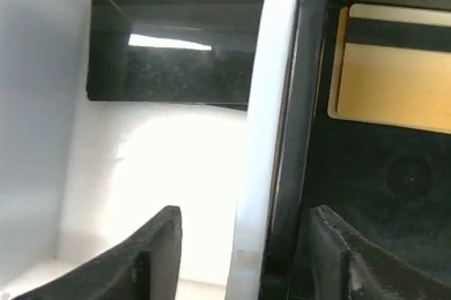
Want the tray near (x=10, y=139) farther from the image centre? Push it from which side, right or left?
Right.
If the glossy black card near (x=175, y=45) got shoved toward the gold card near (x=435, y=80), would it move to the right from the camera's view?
Yes.
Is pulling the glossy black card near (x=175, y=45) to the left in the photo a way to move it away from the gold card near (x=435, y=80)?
Yes.
